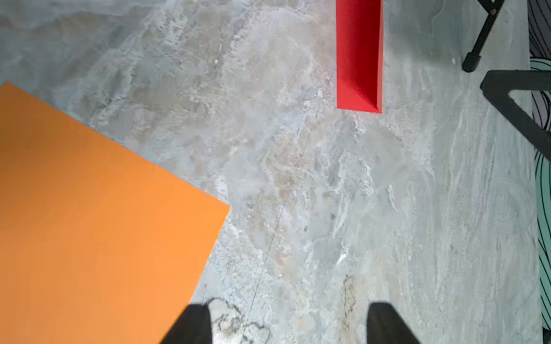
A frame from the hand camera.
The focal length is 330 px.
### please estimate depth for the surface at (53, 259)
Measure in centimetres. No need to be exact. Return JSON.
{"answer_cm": 15}

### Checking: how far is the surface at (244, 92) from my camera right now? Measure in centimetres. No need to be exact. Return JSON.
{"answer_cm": 20}

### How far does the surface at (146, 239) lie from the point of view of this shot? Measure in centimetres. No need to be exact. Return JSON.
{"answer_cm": 17}

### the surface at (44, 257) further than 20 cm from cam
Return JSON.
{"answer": false}

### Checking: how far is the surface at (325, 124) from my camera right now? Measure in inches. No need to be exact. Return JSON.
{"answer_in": 10}

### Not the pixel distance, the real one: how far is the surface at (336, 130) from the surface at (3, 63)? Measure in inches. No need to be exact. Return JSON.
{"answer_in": 8}

